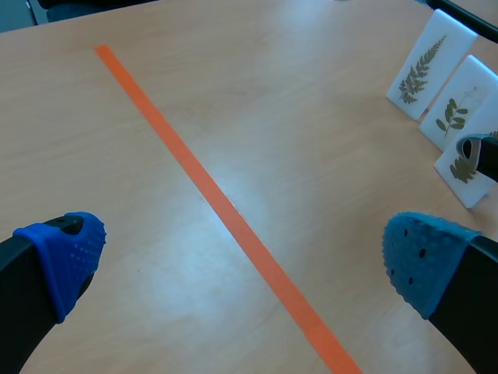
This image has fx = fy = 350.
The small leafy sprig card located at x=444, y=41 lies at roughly 38 cm from the camera.
